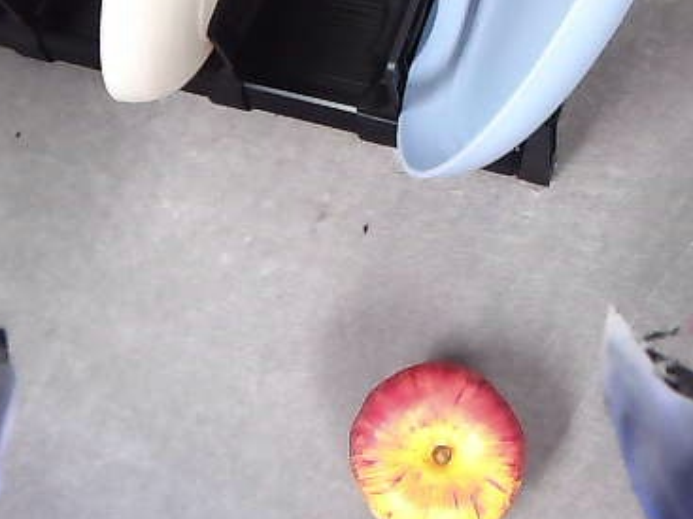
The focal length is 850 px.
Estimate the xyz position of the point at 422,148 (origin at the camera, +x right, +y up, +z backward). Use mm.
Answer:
(33, 49, -371)

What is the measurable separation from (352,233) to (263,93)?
0.087 meters

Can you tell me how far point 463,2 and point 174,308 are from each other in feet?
0.708

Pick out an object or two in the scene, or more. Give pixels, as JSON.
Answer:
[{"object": "apple", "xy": [435, 453]}]

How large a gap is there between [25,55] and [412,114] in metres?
0.247

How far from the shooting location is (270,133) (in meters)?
0.453

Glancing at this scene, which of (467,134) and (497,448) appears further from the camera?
(497,448)

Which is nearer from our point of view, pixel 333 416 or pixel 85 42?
pixel 333 416

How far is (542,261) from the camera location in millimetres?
408

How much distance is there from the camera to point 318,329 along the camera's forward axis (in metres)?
0.421

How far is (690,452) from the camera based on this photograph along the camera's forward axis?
0.093 metres

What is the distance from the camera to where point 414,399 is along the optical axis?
34.1 centimetres

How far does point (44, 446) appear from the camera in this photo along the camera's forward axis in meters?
0.432

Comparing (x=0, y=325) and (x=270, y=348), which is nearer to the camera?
(x=270, y=348)

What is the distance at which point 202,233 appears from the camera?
0.445 meters

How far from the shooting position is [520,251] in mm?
411

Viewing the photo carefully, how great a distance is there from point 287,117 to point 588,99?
155 millimetres

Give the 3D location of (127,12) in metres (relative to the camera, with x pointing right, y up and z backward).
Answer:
(-0.082, 0.093, -0.311)
